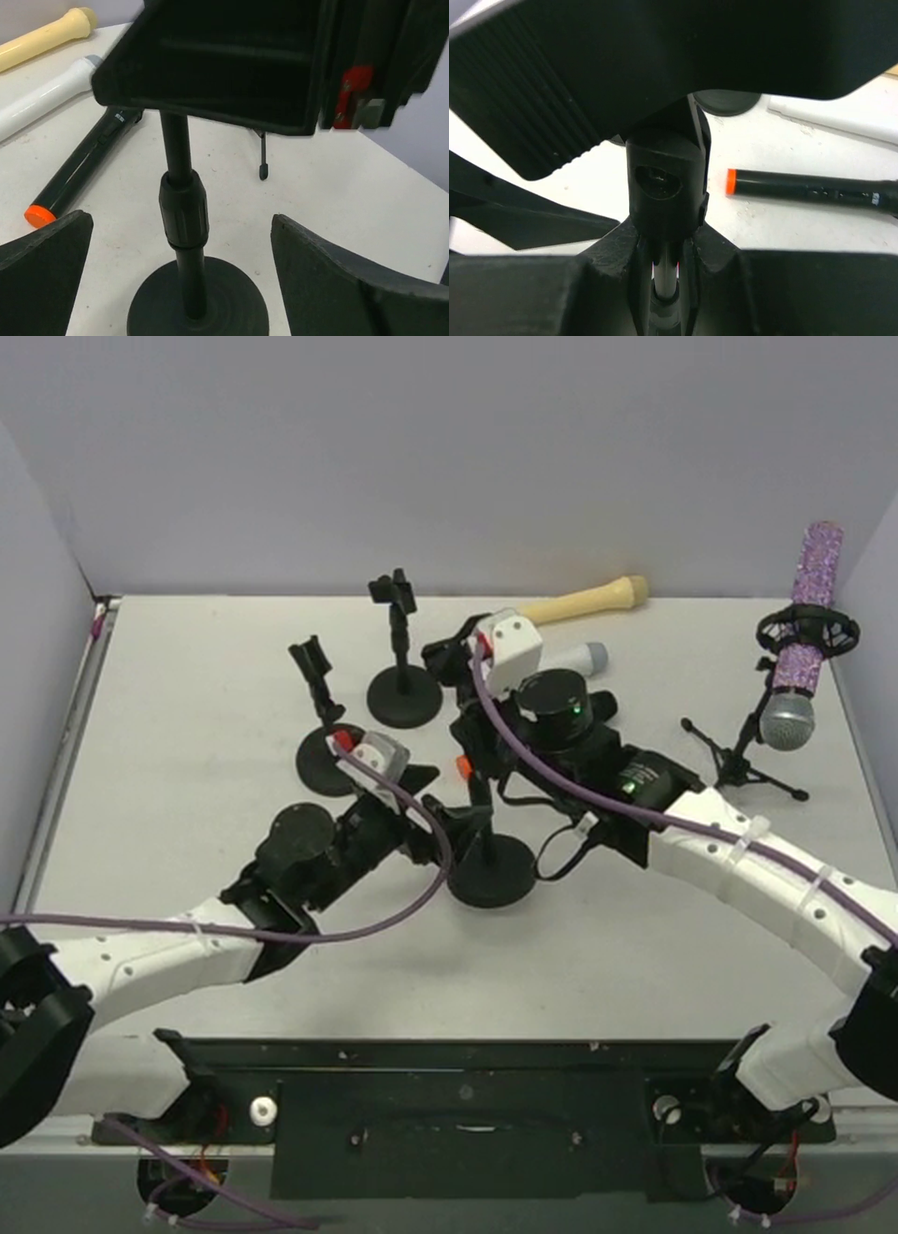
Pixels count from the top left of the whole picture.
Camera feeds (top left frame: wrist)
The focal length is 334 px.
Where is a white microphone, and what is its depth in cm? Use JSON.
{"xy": [28, 108], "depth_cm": 42.5}
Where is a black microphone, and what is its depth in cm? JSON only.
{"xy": [82, 163], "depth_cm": 38.3}
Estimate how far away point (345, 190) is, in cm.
51.3
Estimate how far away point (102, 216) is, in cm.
37.9
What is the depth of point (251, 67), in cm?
9.9
